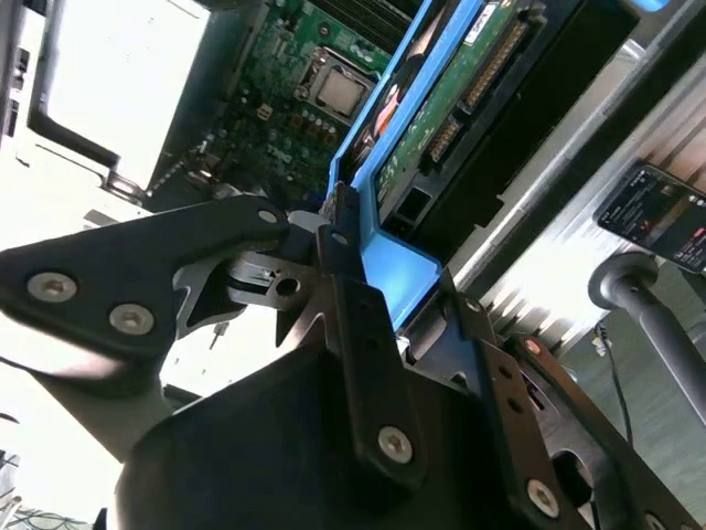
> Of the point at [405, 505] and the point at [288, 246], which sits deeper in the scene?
The point at [288, 246] lies farther out.
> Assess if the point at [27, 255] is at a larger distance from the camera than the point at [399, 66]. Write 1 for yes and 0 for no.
0
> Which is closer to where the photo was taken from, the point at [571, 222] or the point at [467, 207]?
That's the point at [467, 207].
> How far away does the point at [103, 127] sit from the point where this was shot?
It's about 0.288 metres away.
